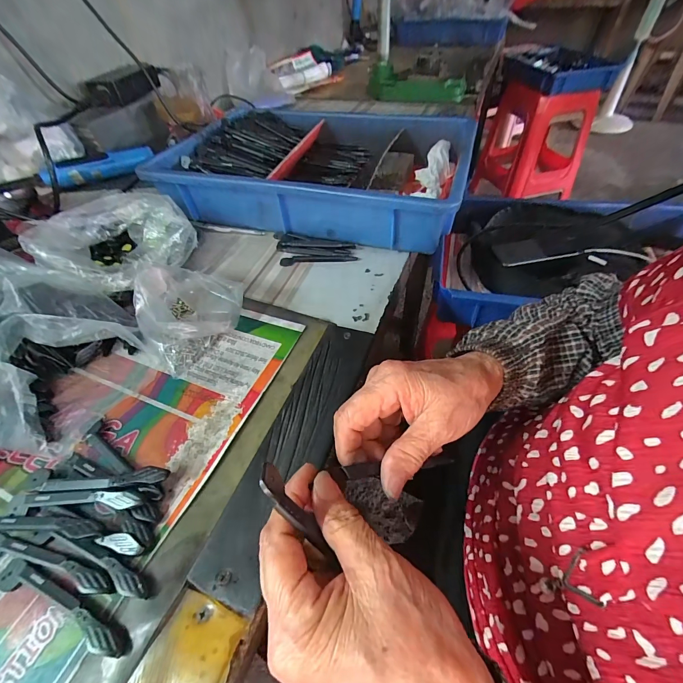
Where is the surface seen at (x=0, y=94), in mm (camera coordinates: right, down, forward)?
(-510, -370, 494)

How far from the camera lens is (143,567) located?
211 millimetres

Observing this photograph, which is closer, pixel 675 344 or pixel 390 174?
pixel 675 344

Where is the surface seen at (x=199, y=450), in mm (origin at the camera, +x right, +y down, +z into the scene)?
(-113, 87, 263)

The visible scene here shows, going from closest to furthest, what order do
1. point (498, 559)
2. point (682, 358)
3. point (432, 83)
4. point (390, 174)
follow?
point (682, 358)
point (498, 559)
point (390, 174)
point (432, 83)

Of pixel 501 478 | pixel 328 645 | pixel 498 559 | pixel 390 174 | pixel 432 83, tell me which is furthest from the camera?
pixel 432 83

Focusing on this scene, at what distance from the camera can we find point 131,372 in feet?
1.055

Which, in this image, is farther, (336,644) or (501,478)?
(501,478)

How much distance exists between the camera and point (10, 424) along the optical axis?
272 millimetres

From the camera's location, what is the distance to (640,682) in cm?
15.2

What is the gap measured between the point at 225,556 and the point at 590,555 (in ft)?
0.702

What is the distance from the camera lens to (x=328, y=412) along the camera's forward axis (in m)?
0.269

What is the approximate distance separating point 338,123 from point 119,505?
2.155 feet

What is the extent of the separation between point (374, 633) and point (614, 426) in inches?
6.94

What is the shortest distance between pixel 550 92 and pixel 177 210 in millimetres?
1619

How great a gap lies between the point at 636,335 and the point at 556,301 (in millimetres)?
135

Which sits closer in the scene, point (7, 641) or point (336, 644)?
point (336, 644)

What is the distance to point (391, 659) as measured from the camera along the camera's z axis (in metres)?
0.127

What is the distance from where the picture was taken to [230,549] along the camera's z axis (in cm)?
21.1

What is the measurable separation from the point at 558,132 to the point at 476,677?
265.2 cm

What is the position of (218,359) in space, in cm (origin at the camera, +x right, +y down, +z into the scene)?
(-12.1, 1.8, 32.6)

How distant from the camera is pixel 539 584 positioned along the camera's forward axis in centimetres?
22.3

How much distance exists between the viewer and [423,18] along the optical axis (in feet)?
5.097
